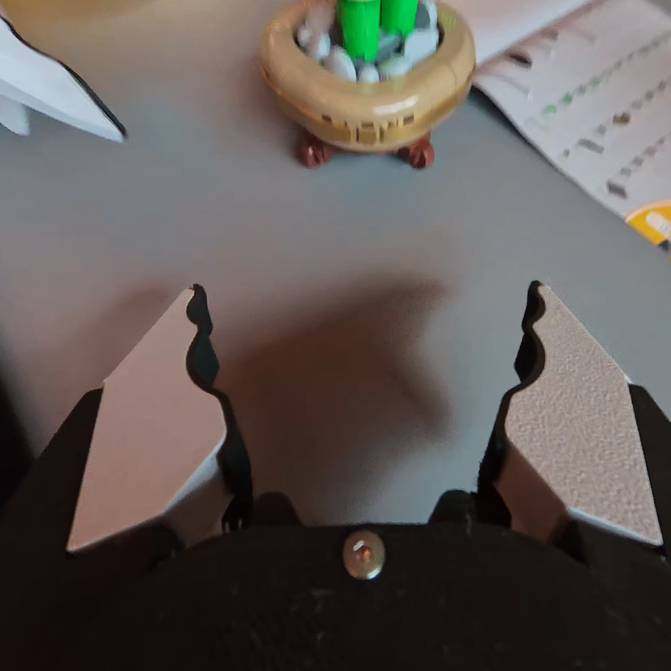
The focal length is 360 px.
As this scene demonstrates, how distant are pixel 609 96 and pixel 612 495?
25.6 centimetres

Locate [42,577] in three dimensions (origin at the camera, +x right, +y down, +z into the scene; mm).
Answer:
(-41, 34, 59)

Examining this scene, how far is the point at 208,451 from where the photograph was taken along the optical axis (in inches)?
2.88

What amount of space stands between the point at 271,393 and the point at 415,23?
0.587 feet

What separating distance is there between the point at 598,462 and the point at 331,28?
200mm

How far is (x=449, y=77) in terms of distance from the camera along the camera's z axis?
0.14 metres

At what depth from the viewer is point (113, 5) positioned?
0.839 feet

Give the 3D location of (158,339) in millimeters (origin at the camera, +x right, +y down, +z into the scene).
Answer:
(-47, 0, 103)

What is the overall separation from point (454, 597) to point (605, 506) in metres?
0.03

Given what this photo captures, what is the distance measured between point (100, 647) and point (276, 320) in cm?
12.7

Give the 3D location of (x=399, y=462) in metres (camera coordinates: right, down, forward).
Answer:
(0.026, 0.049, 0.145)

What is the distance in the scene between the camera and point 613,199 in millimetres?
173

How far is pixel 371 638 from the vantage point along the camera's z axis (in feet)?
0.15

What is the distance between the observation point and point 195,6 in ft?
0.82

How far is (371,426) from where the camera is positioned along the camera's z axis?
0.15 m

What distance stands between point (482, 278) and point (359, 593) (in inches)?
5.83

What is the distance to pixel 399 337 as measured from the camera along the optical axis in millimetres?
160

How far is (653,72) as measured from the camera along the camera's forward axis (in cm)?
20.0
